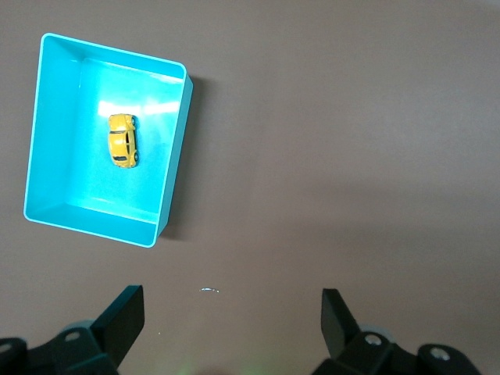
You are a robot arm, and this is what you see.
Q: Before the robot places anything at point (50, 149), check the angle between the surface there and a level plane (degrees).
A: about 88°
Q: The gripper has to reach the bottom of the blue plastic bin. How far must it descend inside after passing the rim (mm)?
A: about 103 millimetres
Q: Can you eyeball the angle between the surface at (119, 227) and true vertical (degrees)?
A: about 3°
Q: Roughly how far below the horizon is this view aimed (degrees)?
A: about 81°
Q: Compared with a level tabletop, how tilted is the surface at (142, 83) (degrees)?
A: about 0°
